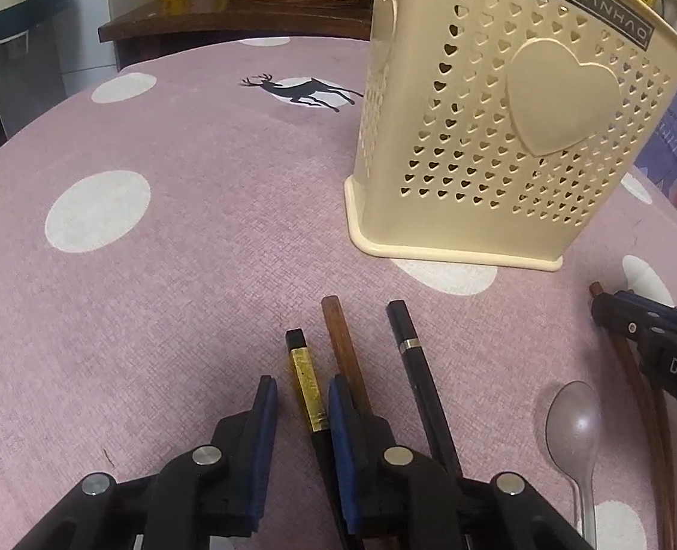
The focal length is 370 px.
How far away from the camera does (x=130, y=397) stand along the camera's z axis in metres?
0.115

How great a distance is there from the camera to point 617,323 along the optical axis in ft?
0.504

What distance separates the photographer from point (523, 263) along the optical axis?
0.614ft

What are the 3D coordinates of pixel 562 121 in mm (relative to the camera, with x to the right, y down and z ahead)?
(90, -61, 117)

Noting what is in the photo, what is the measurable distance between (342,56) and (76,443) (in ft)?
1.427

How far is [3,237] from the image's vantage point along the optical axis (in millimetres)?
151

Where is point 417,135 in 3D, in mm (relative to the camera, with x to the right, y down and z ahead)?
(30, -52, 128)

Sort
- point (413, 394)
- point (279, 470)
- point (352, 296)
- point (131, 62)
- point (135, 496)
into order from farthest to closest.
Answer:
point (131, 62), point (352, 296), point (413, 394), point (279, 470), point (135, 496)

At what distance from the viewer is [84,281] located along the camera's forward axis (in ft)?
0.470

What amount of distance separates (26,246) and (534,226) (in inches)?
10.75

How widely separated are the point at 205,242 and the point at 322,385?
0.292ft

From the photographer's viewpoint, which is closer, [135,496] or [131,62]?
[135,496]

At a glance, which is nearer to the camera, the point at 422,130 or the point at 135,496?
the point at 135,496

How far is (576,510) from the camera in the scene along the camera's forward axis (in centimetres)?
10.7

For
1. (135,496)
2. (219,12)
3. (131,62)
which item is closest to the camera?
(135,496)

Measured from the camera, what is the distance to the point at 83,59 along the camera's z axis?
0.590 metres

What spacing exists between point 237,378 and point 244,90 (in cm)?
25.7

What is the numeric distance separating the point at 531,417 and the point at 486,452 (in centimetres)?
2.9

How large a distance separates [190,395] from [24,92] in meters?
0.832

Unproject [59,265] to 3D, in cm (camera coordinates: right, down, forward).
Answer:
(-13.9, -0.7, 14.6)

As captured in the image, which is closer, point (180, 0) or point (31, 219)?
point (31, 219)

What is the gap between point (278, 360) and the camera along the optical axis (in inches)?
5.33

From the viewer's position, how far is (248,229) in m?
0.177
